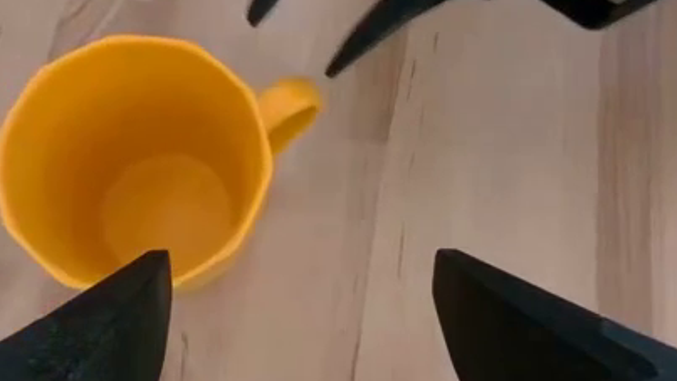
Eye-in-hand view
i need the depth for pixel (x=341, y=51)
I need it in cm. approx. 18.9 centimetres
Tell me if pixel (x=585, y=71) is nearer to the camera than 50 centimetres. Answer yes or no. yes
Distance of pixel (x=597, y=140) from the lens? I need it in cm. approx. 30.8 centimetres
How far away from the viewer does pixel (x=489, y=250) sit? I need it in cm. approx. 28.1 centimetres
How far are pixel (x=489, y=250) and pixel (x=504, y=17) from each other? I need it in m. approx. 0.134 metres
